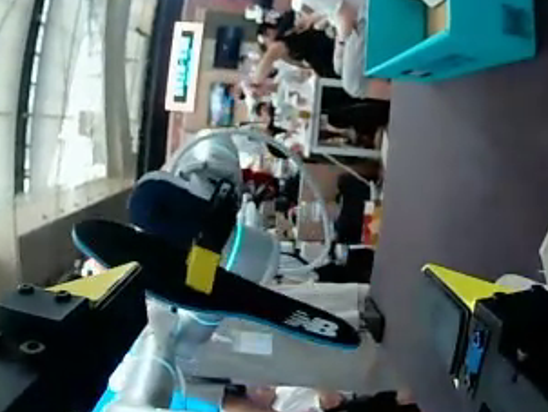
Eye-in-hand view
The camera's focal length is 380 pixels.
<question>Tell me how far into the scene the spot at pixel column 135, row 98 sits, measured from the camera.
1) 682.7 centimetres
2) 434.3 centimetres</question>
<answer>1</answer>
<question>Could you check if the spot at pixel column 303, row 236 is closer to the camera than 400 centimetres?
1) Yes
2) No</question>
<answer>1</answer>
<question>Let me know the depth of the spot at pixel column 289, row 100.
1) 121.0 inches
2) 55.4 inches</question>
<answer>1</answer>
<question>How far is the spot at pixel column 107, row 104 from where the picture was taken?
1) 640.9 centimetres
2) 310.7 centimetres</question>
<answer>1</answer>
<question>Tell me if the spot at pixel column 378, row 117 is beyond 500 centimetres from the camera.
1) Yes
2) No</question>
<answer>2</answer>
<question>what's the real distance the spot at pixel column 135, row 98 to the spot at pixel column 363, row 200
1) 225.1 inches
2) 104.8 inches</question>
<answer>1</answer>
